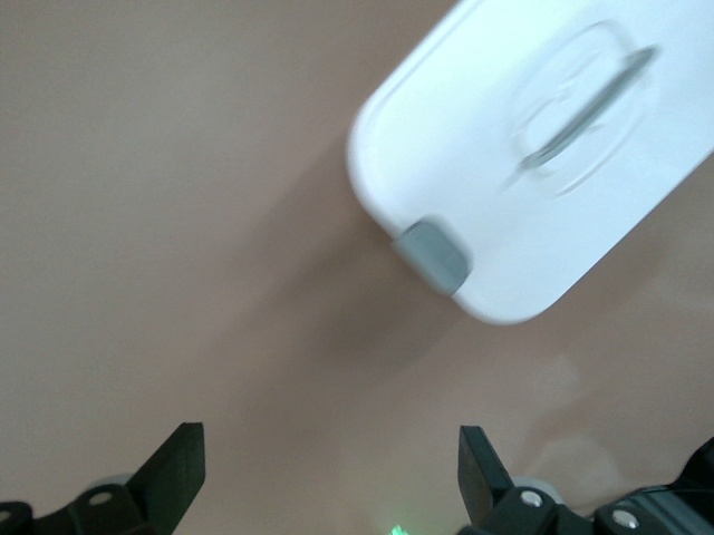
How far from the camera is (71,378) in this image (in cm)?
44.5

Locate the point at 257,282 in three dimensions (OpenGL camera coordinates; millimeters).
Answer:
(-110, -11, -459)

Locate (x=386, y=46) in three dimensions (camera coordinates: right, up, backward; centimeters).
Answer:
(2.5, 22.0, -41.8)

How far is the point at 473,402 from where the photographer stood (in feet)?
1.884

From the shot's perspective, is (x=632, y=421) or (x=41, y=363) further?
(x=632, y=421)

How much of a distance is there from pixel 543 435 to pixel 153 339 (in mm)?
537

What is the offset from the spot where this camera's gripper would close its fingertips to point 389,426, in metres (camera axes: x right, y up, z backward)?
(0.048, -0.135, -0.388)

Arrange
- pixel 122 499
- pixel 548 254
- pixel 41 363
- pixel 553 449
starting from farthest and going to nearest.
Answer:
pixel 553 449 > pixel 41 363 > pixel 548 254 > pixel 122 499

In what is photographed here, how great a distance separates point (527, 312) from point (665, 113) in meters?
0.203

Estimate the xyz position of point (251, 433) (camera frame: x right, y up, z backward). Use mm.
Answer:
(-129, -190, -509)

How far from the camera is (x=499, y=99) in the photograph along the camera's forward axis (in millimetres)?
312

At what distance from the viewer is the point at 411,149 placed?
307 millimetres

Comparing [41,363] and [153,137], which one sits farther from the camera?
[41,363]

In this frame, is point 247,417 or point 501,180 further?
point 247,417

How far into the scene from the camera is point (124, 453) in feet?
1.578

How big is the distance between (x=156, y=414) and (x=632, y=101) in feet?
1.808

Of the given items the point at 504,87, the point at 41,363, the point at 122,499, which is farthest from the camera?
the point at 41,363

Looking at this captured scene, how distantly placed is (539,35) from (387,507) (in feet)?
1.925

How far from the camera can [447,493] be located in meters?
0.618

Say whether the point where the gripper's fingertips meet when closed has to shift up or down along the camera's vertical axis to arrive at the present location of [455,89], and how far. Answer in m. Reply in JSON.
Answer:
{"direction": "up", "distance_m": 0.190}

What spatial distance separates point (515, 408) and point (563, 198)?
347 millimetres

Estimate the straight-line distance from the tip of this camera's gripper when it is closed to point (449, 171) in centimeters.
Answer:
21.9

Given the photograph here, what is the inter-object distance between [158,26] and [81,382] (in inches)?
14.13

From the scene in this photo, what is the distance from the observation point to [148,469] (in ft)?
0.383

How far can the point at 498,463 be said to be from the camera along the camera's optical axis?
0.399 feet

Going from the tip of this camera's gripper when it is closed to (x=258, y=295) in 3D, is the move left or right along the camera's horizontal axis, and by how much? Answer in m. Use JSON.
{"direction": "left", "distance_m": 0.099}

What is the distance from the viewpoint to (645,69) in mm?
343
